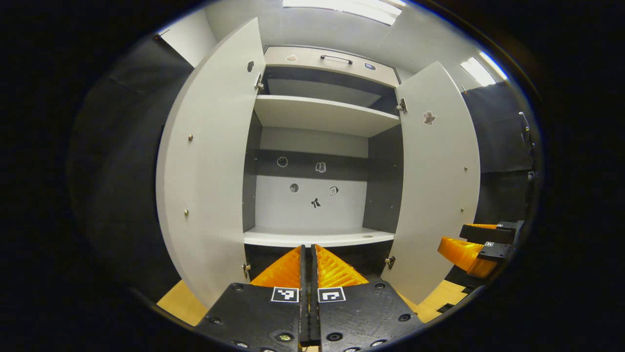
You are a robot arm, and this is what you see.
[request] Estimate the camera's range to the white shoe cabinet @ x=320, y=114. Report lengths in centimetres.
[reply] Its depth is about 44.8 cm.
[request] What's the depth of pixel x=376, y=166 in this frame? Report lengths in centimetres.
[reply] That's 59.4 cm.
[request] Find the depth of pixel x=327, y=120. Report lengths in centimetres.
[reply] 49.2 cm from the camera.
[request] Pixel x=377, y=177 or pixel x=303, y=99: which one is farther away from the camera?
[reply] Farther: pixel x=377, y=177
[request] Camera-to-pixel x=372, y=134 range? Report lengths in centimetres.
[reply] It's roughly 58.8 cm from the lens.
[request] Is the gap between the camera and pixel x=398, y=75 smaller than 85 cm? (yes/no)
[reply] yes
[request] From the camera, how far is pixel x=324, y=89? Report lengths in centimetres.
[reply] About 49.2 cm from the camera.
